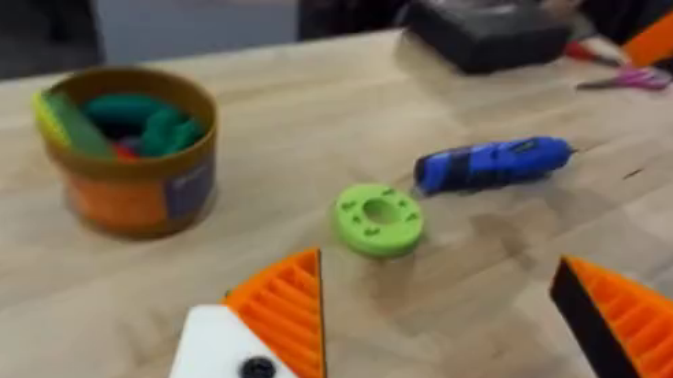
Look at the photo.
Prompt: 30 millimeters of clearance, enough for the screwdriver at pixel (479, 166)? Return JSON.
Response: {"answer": false}

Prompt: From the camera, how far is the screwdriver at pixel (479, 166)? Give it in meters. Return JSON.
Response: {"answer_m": 0.543}

